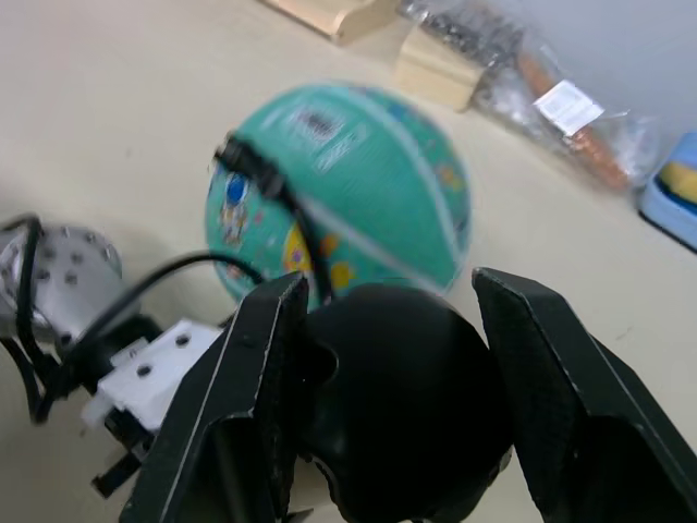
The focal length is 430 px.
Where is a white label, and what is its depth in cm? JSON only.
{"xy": [564, 106], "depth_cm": 50.3}
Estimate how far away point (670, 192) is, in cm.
50.1
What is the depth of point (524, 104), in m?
0.528
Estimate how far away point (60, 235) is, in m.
0.233
